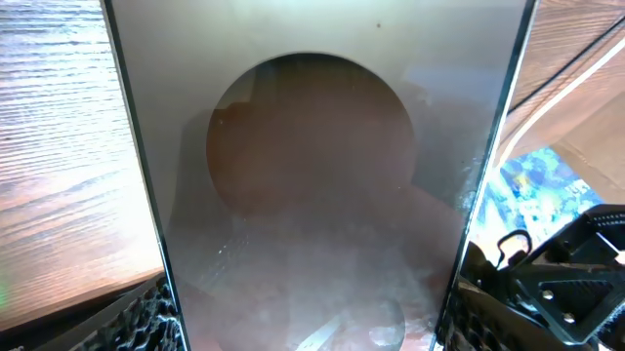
**Guess how far the point at [407, 278] is from the lens. (Unit: centimetres)**
9 centimetres

**Between the point at [267, 160] and the point at [125, 150], what's closest to the camera?**
The point at [267, 160]

**Camera-wise, the point at [176, 317] or the point at [187, 67], which is closer?**
The point at [187, 67]

**Measure the point at [187, 67] to the point at [125, 150], straight line. (Unit: centimetres)**
15 centimetres

